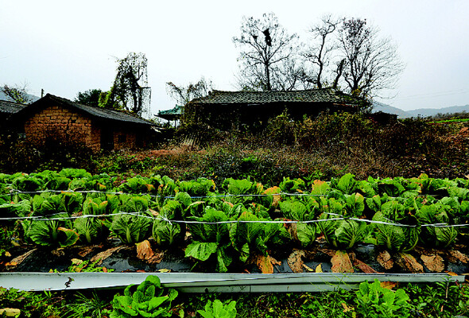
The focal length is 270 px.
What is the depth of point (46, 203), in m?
2.130
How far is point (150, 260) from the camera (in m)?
2.063
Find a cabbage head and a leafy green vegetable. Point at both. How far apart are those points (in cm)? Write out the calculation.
Cabbage head: at (342, 231), depth ≈ 202.9 cm
Leafy green vegetable: at (211, 238), depth ≈ 202.1 cm
Difference across the image ≈ 99.2 cm
Depth difference = 202.9 − 202.1 = 0.8 cm
Total distance = √(difference across the image² + depth difference²) = √(99.2² + 0.8²) = 99.2 cm
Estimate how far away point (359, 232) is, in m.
2.051
